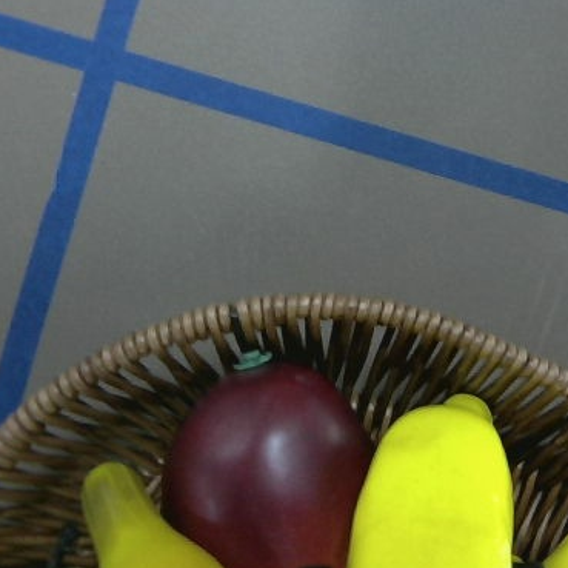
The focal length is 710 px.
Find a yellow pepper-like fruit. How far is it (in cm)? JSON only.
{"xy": [434, 517], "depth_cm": 13.9}
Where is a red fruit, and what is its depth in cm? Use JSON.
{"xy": [270, 457], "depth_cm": 17.8}
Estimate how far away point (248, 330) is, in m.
0.19
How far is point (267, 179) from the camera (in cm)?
23.2
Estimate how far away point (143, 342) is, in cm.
18.8
